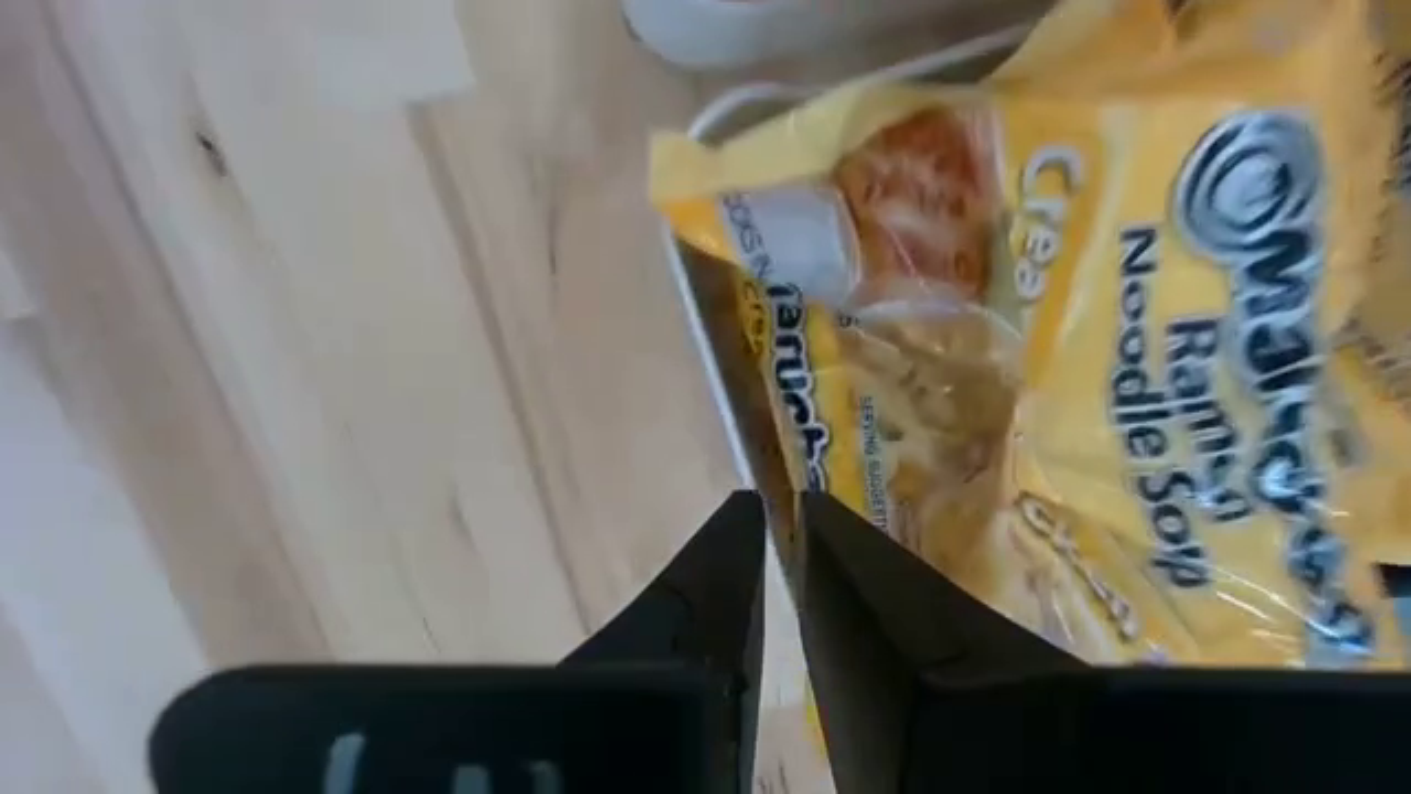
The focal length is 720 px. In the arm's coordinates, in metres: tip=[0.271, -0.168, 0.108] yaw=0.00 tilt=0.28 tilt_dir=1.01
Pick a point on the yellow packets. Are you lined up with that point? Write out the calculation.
Yellow packets: at (1059, 398)
Spot straight below the gripper: (691, 414)
Error right in the image ≈ 0.064 m
Error up in the image ≈ 0.015 m
Image right, in the arm's axes = (cos(yaw), sin(yaw)) = (cos(0.00), sin(0.00)) = (1.000, 0.000)
Image up, in the arm's axes = (-sin(yaw), cos(yaw)) = (0.000, 1.000)
Move = error right × image right + error up × image up = 0.064 × (1.000, 0.000) + 0.015 × (0.000, 1.000) = (0.064, 0.015) m
New position = tip + move = (0.271, -0.168) + (0.064, 0.015) = (0.335, -0.153) m
Distance to move = √(0.064² + 0.015²) = 0.066 m
Lined up (within 0.02 m)? 0.066 ≥ 0.02, so no
